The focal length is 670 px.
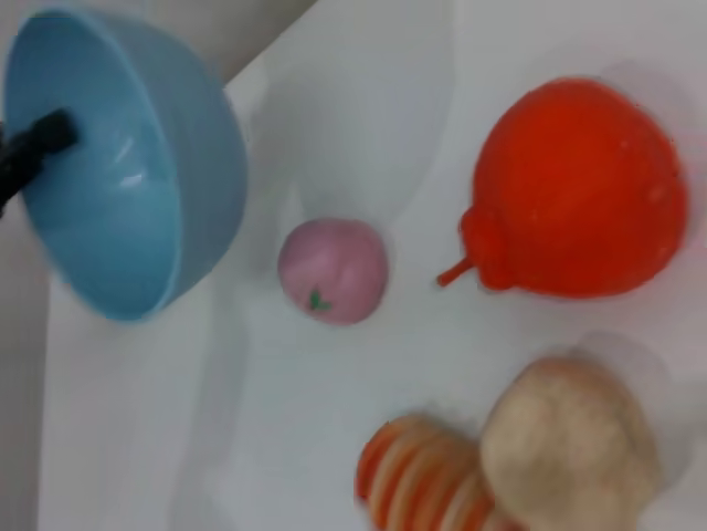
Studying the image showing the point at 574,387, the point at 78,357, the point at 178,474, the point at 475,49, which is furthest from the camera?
the point at 78,357

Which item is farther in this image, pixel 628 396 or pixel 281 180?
pixel 281 180

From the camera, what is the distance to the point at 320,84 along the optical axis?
18.25 inches

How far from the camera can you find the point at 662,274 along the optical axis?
0.27m

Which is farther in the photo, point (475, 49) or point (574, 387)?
point (475, 49)

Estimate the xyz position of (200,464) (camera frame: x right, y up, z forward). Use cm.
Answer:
(-12.7, -15.6, 53.3)

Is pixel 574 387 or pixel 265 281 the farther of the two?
pixel 265 281

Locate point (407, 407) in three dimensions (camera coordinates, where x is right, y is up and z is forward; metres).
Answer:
(0.025, -0.077, 0.366)

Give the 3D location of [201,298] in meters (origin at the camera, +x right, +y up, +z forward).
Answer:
(-0.134, -0.026, 0.562)

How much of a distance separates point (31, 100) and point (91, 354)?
44.5cm

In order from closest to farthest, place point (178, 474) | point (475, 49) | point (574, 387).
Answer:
point (574, 387)
point (475, 49)
point (178, 474)

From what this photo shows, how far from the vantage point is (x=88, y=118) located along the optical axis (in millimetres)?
375

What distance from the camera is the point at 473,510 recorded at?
26.3 centimetres

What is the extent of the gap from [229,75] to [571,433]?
18.53 inches

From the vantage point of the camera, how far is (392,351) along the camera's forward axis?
0.38m

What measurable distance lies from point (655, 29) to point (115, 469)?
601mm

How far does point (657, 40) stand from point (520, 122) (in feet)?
0.24

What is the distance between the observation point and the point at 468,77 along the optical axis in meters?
0.36

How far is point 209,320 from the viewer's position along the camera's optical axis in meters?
0.55

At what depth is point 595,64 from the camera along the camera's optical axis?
0.30 m

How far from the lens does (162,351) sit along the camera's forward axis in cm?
60.7

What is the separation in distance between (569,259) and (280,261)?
189 mm
